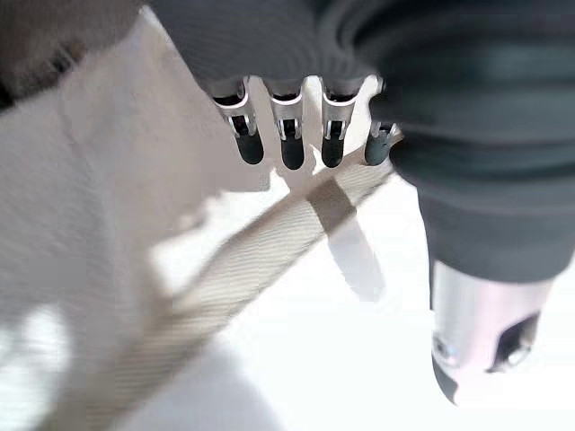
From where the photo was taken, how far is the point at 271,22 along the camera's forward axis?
6.4 centimetres

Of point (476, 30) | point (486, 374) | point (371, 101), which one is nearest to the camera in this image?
point (476, 30)

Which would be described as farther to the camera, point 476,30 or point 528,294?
point 528,294

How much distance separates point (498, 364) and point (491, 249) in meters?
0.060

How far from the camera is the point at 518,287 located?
0.085 metres

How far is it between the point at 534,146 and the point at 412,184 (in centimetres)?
2.4

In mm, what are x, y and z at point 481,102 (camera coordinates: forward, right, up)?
(48, 32, 22)

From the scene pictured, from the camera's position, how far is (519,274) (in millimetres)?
82

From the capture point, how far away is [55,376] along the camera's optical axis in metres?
0.202

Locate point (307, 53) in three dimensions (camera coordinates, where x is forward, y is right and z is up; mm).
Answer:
(71, 3, 45)

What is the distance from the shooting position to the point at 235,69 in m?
0.082

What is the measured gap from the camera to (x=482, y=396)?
0.122 meters

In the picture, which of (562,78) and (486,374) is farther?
(486,374)

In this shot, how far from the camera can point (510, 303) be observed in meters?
0.089

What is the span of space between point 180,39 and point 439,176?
76 millimetres

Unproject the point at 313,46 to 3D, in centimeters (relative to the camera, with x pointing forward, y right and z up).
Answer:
(6.7, 0.5, 4.4)

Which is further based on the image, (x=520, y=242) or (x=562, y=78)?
(x=520, y=242)

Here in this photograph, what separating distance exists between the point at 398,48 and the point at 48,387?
285mm

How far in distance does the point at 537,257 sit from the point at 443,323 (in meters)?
0.043

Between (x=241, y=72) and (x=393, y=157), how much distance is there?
5.0 cm

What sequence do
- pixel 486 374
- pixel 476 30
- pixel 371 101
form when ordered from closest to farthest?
pixel 476 30 < pixel 371 101 < pixel 486 374

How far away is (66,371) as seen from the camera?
203mm

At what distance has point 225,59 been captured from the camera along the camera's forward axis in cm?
7.9
